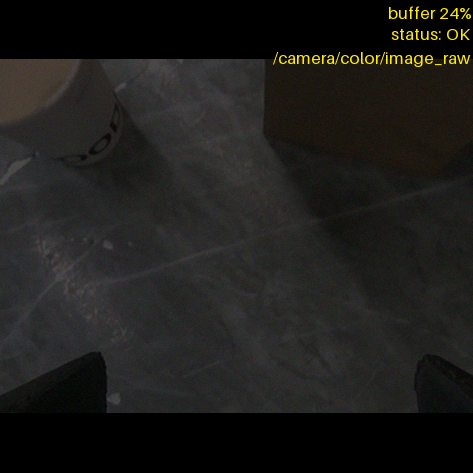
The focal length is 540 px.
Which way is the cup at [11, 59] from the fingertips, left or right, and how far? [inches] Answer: left 6.4
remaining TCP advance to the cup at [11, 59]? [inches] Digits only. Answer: 9.5
